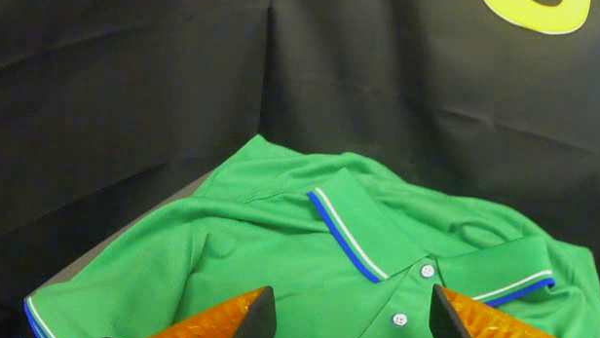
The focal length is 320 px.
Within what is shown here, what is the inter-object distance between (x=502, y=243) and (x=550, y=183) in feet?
2.071

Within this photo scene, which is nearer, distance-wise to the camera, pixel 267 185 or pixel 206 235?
pixel 206 235

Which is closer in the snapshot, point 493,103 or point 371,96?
point 493,103

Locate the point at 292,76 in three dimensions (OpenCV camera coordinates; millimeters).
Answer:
(-25, -267, 778)

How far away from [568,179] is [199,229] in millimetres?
813

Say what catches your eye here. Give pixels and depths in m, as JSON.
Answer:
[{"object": "bright green polo shirt", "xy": [315, 264], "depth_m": 0.199}, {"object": "black cloth wall", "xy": [120, 29], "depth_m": 0.475}]

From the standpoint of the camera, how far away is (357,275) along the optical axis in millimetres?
192

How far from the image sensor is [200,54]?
2.075 ft

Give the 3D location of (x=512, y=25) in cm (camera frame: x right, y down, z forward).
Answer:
(46.3, -38.3, 53.5)

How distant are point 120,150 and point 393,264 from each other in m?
0.612

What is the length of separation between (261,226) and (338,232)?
0.055 meters

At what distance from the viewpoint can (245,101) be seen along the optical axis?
0.787m

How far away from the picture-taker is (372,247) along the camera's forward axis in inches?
8.07

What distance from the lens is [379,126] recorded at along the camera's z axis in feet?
2.599

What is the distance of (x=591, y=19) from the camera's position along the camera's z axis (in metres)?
0.418

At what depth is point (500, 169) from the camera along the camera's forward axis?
0.677 metres

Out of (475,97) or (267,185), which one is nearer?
(267,185)

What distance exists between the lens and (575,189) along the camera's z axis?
0.576 meters
